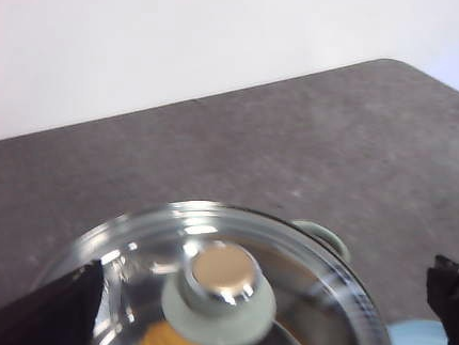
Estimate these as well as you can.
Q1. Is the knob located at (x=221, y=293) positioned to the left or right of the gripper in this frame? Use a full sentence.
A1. To center on the knob located at (x=221, y=293), the arm must translate left.

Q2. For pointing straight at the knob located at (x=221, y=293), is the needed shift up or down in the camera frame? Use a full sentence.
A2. In this camera frame, the fingers aim at the knob located at (x=221, y=293) once they move down.

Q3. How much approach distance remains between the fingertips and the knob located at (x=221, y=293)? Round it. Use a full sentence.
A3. Ignoring sideways offset, the knob located at (x=221, y=293) is ahead of the fingertips along the approach axis by 0.13 m.

